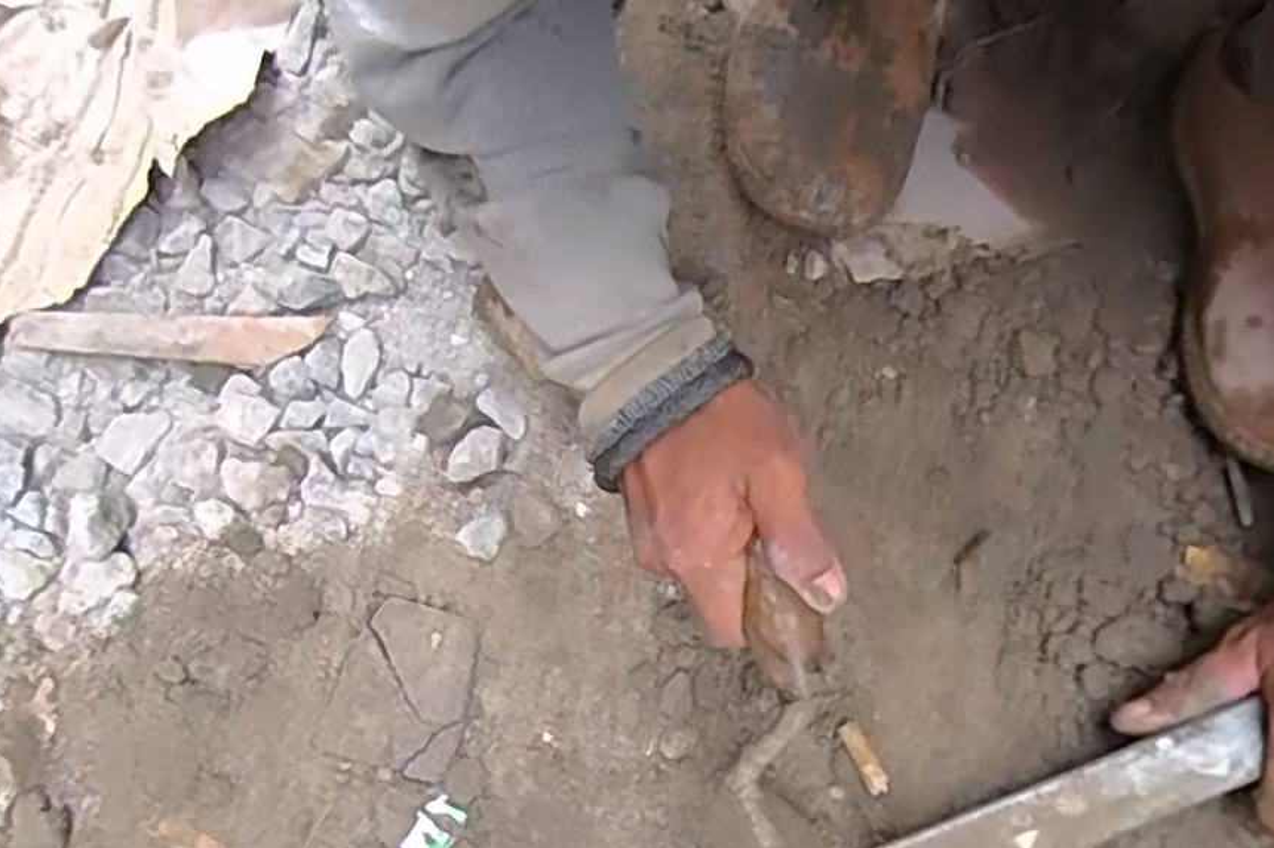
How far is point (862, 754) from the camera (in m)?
0.435
